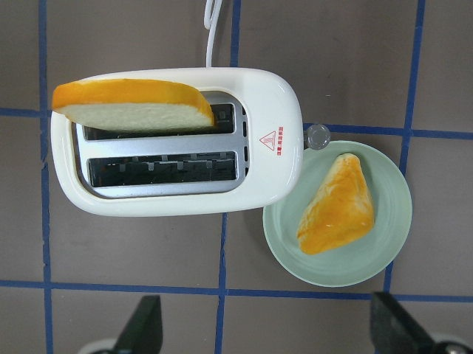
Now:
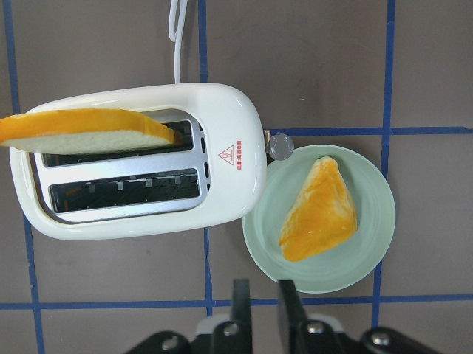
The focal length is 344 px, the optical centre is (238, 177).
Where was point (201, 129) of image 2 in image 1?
[244, 113]
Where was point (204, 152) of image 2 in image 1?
[245, 136]
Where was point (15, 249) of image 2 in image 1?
[30, 226]
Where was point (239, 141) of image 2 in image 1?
[280, 128]
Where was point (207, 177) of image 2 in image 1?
[246, 161]
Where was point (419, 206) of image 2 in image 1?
[433, 208]
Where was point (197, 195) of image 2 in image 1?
[234, 178]
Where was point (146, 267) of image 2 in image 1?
[162, 252]
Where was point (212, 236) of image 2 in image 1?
[230, 225]
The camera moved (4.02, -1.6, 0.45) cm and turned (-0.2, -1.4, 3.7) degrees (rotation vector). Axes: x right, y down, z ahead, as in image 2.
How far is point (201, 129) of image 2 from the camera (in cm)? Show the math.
In image 1: (244, 113)
Lens distortion: small
Without the rotation = (244, 113) rotated by (0.2, 1.4, -3.7) degrees = (248, 111)
Shift in x = 248 - 201 = 47 px
Pixels from centre = 248 - 238 = 10 px
Depth = (focal length × move right - pixels from centre × move ahead) / shift = (344 × 4.02 - 10 × 0.45) / 47 = (1382.88 - 4.5) / 47 = 1378.38 / 47 = 29.3 cm
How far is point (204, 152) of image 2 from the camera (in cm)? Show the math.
In image 1: (245, 136)
Lens distortion: small
Without the rotation = (245, 136) rotated by (0.2, 1.4, -3.7) degrees = (251, 134)
Shift in x = 251 - 204 = 47 px
Pixels from centre = 251 - 238 = 13 px
Depth = (focal length × move right - pixels from centre × move ahead) / shift = (344 × 4.02 - 13 × 0.45) / 47 = (1382.88 - 5.85) / 47 = 1377.03 / 47 = 29.3 cm
